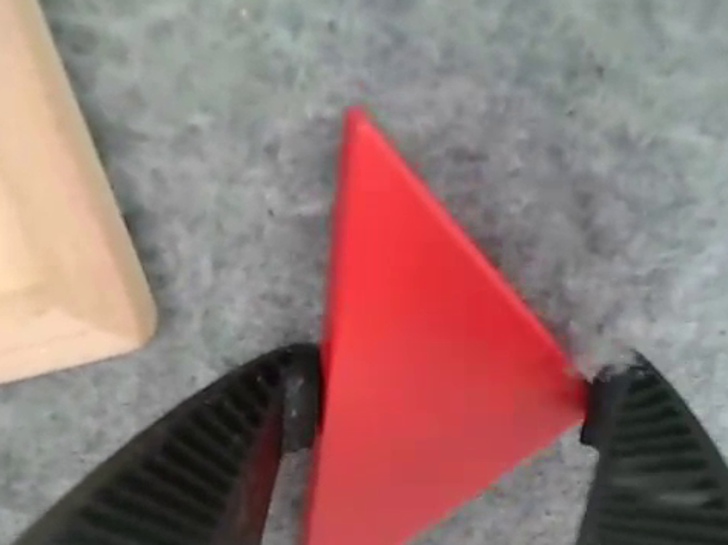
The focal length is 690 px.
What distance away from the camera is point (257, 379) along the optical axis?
0.11 meters

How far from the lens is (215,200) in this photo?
0.328 ft

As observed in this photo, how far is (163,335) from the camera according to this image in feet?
0.36

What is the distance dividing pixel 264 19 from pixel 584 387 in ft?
0.26

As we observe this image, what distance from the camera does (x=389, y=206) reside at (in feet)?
0.32

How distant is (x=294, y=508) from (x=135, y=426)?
0.03m

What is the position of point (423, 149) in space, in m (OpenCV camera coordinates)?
(0.009, -0.018, 0.100)

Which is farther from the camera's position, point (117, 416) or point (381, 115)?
point (117, 416)

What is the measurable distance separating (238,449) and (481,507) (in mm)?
65

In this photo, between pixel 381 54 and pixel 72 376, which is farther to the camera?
pixel 72 376

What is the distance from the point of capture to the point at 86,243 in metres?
0.09

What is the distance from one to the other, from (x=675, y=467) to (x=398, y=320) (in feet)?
0.14

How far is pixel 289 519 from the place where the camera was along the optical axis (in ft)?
0.44

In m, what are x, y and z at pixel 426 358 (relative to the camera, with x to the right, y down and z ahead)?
(0.010, 0.014, 0.110)

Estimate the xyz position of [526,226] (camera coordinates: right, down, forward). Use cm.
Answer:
(2.5, -0.7, 10.9)

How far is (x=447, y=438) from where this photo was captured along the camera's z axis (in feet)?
0.39

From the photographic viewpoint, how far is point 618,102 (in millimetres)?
100

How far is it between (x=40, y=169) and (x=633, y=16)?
0.268 feet

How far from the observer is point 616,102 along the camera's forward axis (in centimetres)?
10.0

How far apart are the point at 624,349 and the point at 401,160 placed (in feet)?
0.19
